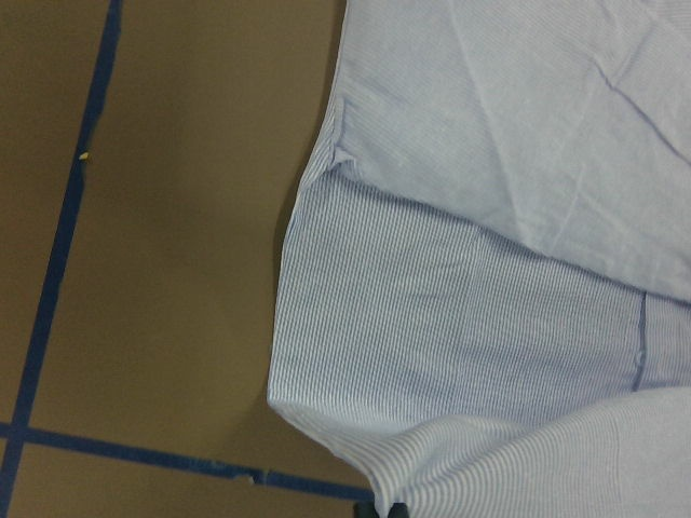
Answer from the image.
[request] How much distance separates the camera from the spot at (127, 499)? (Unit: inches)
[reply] Somewhere near 12.7 in.
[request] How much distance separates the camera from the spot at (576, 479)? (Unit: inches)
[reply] Somewhere near 9.9 in.
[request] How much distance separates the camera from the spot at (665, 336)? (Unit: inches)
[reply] Somewhere near 14.5 in.
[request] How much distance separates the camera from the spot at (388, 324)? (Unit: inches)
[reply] Somewhere near 13.2 in.
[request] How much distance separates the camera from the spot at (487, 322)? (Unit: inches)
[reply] Somewhere near 13.6 in.
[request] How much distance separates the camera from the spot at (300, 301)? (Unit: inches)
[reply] Somewhere near 12.9 in.
